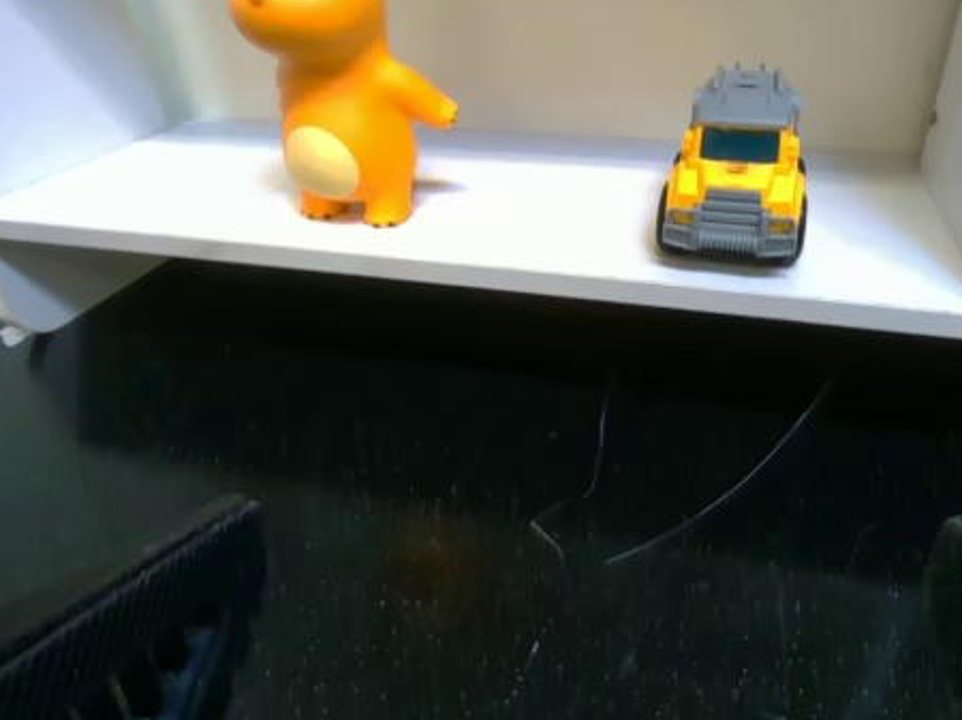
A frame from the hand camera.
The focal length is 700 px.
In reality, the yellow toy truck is 5.2 cm wide.
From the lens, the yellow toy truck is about 27.9 cm away.
